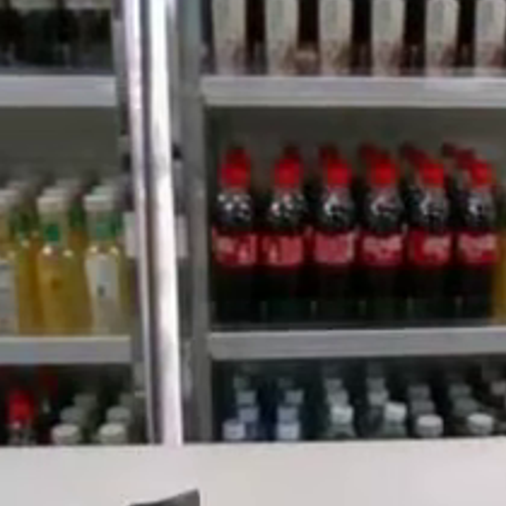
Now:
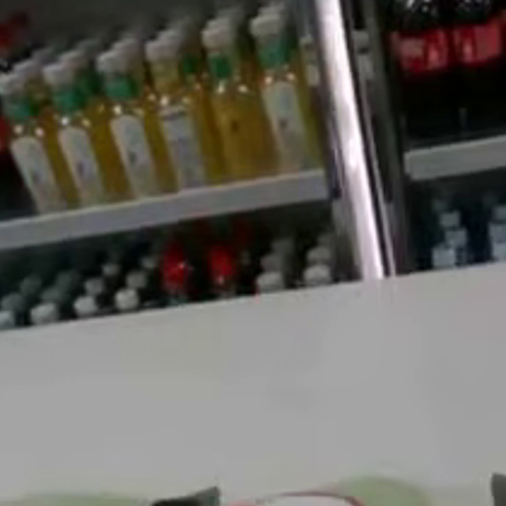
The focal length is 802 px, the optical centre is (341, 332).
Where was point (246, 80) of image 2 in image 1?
[73, 247]
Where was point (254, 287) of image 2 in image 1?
[49, 437]
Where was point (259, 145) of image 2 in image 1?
[75, 306]
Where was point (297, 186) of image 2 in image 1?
[105, 348]
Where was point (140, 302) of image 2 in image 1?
out of view
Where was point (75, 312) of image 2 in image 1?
out of view
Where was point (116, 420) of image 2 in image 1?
out of view
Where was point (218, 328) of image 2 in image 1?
out of view
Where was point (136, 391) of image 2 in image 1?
out of view
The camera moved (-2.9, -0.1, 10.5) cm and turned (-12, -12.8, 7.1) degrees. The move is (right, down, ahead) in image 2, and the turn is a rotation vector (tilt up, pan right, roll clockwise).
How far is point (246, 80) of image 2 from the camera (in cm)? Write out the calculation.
In image 1: (73, 247)
Lens distortion: small
Corrected for the turn = (73, 247) rotated by (12, 12.8, -7.1) degrees = (236, 102)
Disparity in y = 102 - 80 = 22 px
Pixels from centre = 102 - 332 = -230 px
Depth = (focal length × move down - pixels from centre × move ahead) / disparity = (802 × (-0.1) - (-230) × 10.5) / 22 = (-80.2 - (-2415)) / 22 = 2334.8 / 22 = 106.1 cm
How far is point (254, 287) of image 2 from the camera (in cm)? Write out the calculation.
In image 1: (49, 437)
Lens distortion: small
Corrected for the turn = (49, 437) rotated by (12, 12.8, -7.1) degrees = (245, 289)
Disparity in x = 245 - 254 = -9 px, too small to triangulate
Depth by eye ≈ 118.9 cm
